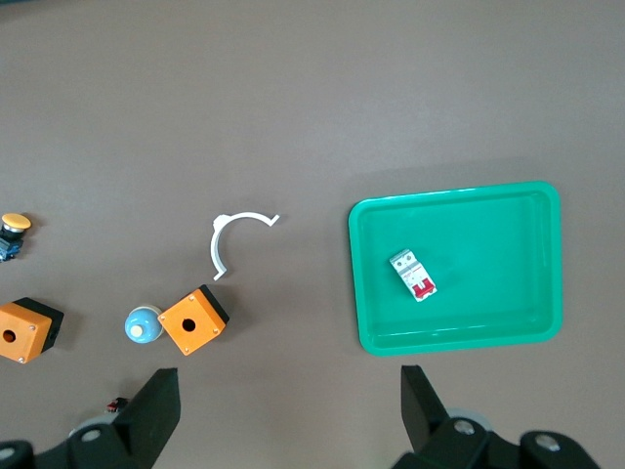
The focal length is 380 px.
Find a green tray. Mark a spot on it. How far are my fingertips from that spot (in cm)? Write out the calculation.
Where the fingertips would meet: pixel (290, 373), depth ≈ 16.4 cm
Green tray: pixel (486, 243), depth ≈ 61.7 cm
Forward = object depth − fingertip depth = 61.7 − 16.4 = 45.3 cm
Right of the fingertips ≈ 29.3 cm
Down from the fingertips ≈ -4.7 cm
Distance = √(forward² + right² + down²) = √(45.3² + 29.3² + (-4.7)²) = 54.2 cm
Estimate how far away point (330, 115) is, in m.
0.600
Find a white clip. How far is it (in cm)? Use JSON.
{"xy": [222, 220], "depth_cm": 62.4}
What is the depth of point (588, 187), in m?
0.600
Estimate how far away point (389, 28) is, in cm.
57.7
